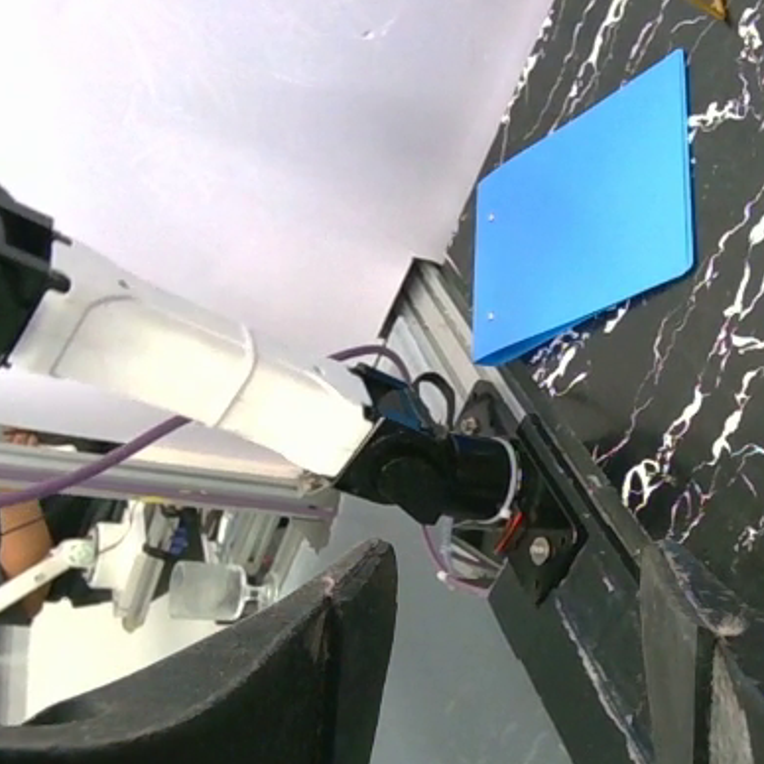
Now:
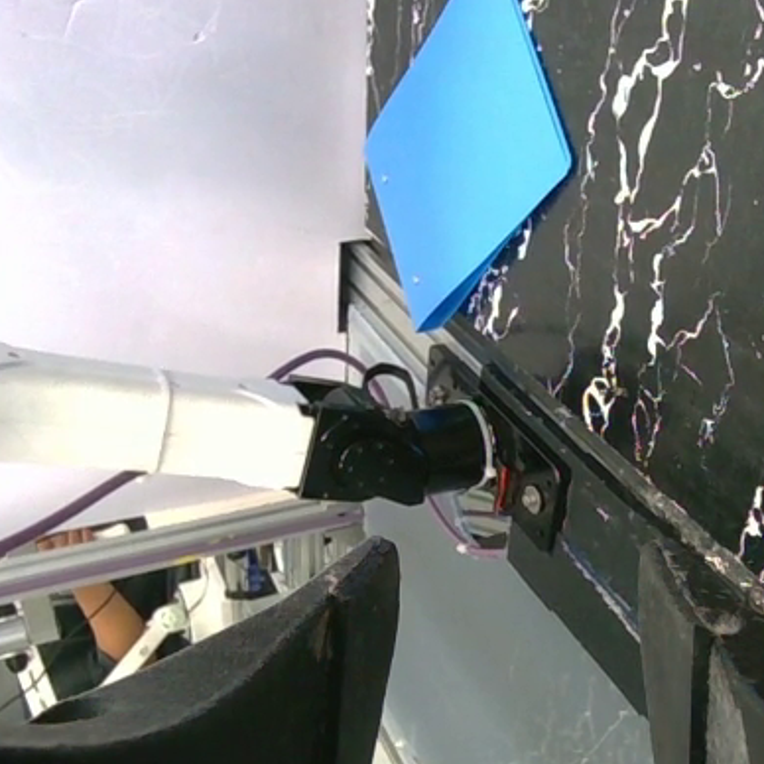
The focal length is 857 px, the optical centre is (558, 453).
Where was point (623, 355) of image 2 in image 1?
[683, 448]
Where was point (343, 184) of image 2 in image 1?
[439, 207]
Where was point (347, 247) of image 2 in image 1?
[418, 263]
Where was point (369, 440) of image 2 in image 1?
[416, 458]
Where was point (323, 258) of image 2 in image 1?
[391, 266]
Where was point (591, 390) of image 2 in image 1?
[638, 469]
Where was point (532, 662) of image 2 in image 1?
[478, 704]
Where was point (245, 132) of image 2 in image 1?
[372, 130]
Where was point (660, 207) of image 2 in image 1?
out of view
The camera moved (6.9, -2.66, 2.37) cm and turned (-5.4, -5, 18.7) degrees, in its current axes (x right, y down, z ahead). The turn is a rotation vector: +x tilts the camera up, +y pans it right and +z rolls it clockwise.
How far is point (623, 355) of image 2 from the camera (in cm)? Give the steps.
Same point in image 1: (683, 448)
Lens distortion: small
With the camera's turn undone = (683, 448) rotated by (5.4, 5, -18.7) degrees = (739, 314)
Shift in x = 739 - 623 = 116 px
Pixels from centre = 739 - 558 = 181 px
Depth = (focal length × move right - pixels from centre × move ahead) / shift = (857 × 6.9 - 181 × 2.37) / 116 = (5913.3 - 428.97) / 116 = 5484.33 / 116 = 47.3 cm
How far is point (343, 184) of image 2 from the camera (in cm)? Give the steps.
Same point in image 1: (439, 207)
Lens distortion: small
With the camera's turn undone = (439, 207) rotated by (5.4, 5, -18.7) degrees = (424, 163)
Shift in x = 424 - 343 = 81 px
Pixels from centre = 424 - 558 = -134 px
Depth = (focal length × move right - pixels from centre × move ahead) / shift = (857 × 6.9 - (-134) × 2.37) / 81 = (5913.3 - (-317.58)) / 81 = 6230.88 / 81 = 76.9 cm
